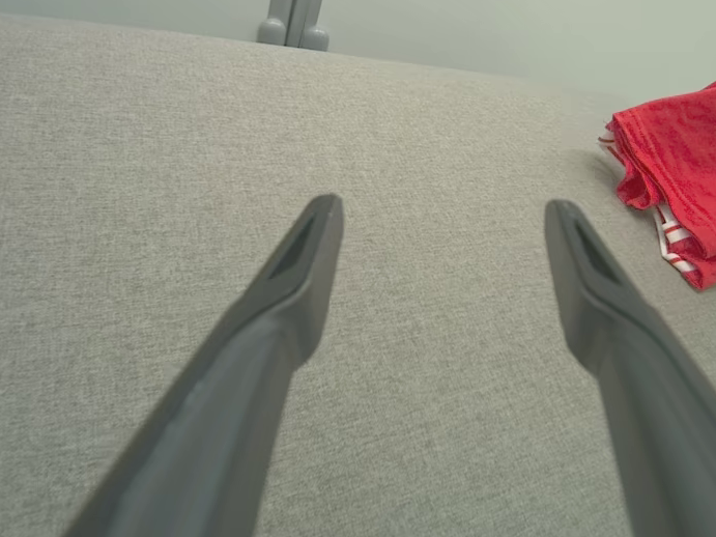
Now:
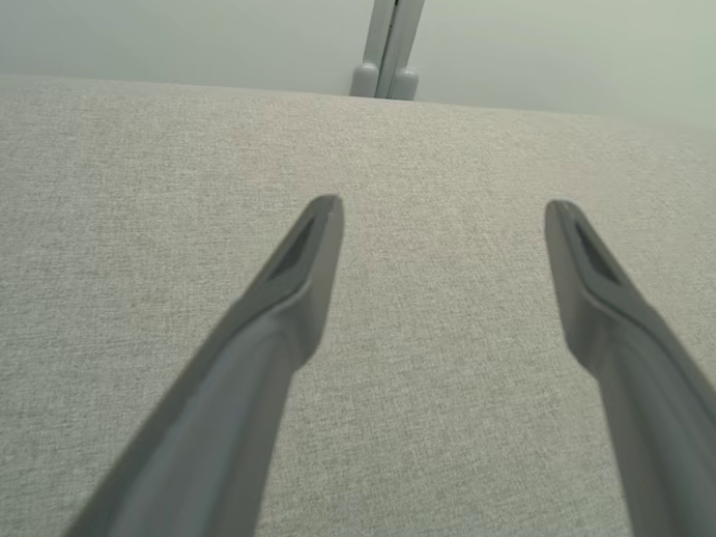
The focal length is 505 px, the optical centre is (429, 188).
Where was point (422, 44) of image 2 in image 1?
[332, 1]
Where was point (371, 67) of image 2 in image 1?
[277, 24]
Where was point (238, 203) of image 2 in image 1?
[76, 129]
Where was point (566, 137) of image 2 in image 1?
[462, 89]
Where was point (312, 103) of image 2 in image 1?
[187, 39]
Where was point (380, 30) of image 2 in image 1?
out of view
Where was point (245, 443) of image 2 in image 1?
on the gripper
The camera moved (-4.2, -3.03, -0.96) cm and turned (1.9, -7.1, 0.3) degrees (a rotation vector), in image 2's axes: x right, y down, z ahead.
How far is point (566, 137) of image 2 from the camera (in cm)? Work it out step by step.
In image 1: (462, 89)
Lens distortion: small
Corrected for the turn = (462, 89) rotated by (-1.9, 7.1, -0.3) degrees = (525, 105)
Parallax in x = 525 - 566 = -41 px
Pixels from centre = 525 - 429 = 96 px
Depth = (focal length · move right - pixels from centre · move ahead) / parallax = (505 · (-4.2) - 96 · (-0.96)) / (-41) = (-2121 - (-92.16)) / (-41) = -2028.84 / (-41) = 49.5 cm
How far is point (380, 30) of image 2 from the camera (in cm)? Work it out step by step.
In image 1: out of view, so can't triangulate
Depth by eye ≈ 76.9 cm
